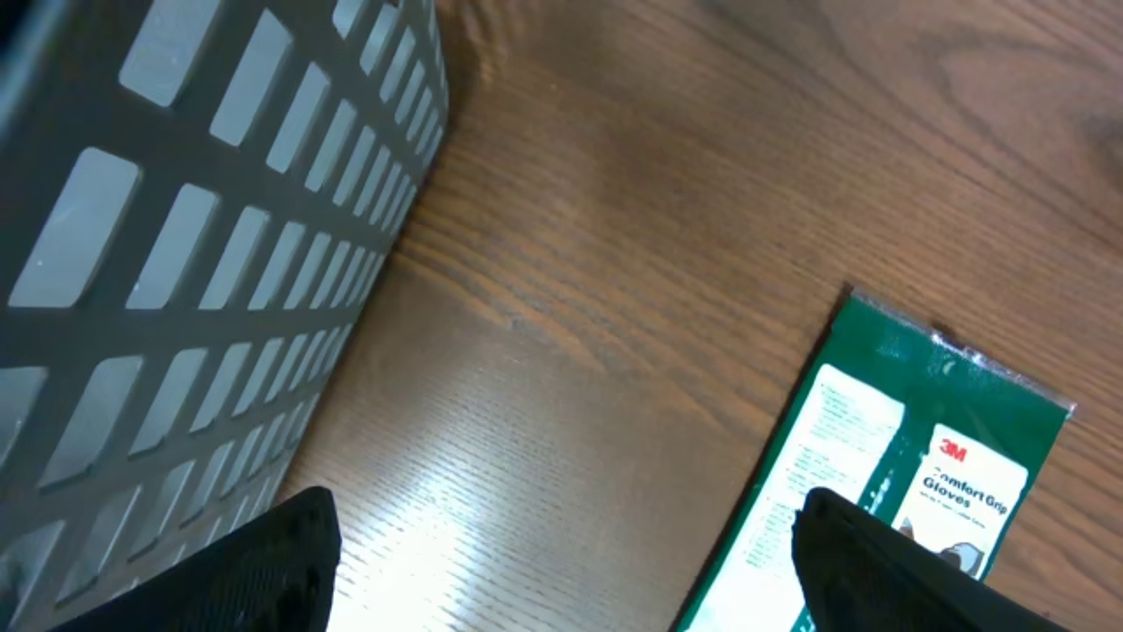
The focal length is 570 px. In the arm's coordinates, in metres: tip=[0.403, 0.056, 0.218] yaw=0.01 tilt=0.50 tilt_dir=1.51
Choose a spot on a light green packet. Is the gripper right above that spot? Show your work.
Light green packet: pixel (918, 429)
Going straight down, the gripper lands at: (547, 393)
Gap right in the image ~ 0.206 m
Gap up in the image ~ -0.016 m
Image right, in the arm's axes = (cos(yaw), sin(yaw)) = (cos(0.01), sin(0.01)) = (1.000, 0.010)
Image up, in the arm's axes = (-sin(yaw), cos(yaw)) = (-0.010, 1.000)
Move = gap right * image right + gap up * image up = 0.206 * (1.000, 0.010) + (-0.016) * (-0.010, 1.000) = (0.206, -0.014) m
Goal = tip + move = (0.403, 0.056) + (0.206, -0.014) = (0.609, 0.042) m
Distance to move = sqrt(0.206**2 + (-0.014)**2) = 0.206 m
Lined up (within 0.02 m)? 0.206 >= 0.02, so no
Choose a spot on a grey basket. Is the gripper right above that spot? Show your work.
Grey basket: pixel (223, 123)
Going straight down, the gripper lands at: (547, 393)
Gap right in the image ~ -0.065 m
Gap up in the image ~ 0.071 m
Image right, in the arm's axes = (cos(yaw), sin(yaw)) = (cos(0.01), sin(0.01)) = (1.000, 0.010)
Image up, in the arm's axes = (-sin(yaw), cos(yaw)) = (-0.010, 1.000)
Move = gap right * image right + gap up * image up = -0.065 * (1.000, 0.010) + 0.071 * (-0.010, 1.000) = (-0.066, 0.070) m
Goal = tip + move = (0.403, 0.056) + (-0.066, 0.070) = (0.337, 0.126) m
Distance to move = sqrt((-0.066)**2 + 0.070**2) = 0.096 m
Lined up (within 0.02 m)? 0.096 >= 0.02, so no
